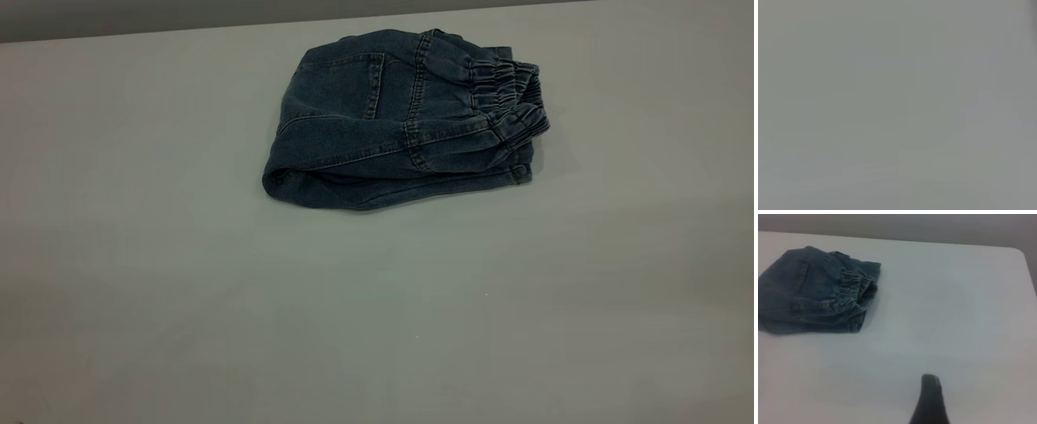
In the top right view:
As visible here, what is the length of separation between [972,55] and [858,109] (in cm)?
12.4

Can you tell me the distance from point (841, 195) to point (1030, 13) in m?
0.272

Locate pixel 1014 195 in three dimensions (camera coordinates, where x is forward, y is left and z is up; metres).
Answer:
(0.523, -0.094, -0.073)

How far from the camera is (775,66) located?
1.962ft

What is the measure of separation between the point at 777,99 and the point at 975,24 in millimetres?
205

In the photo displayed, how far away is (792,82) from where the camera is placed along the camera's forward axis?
58.7 cm

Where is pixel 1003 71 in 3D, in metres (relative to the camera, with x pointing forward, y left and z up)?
(0.604, -0.097, 0.030)

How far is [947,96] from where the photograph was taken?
58.4cm

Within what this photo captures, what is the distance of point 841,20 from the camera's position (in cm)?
63.8

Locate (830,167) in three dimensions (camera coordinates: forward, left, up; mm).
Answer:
(532, 55, -52)

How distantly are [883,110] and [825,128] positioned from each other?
0.178 feet

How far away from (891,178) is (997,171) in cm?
8.8

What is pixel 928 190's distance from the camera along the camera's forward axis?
524 millimetres

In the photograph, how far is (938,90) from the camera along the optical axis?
1.930 ft

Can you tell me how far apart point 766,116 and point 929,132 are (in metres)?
0.141

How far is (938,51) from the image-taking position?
2.024 ft

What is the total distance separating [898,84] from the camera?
1.939ft

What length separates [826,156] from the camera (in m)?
0.539
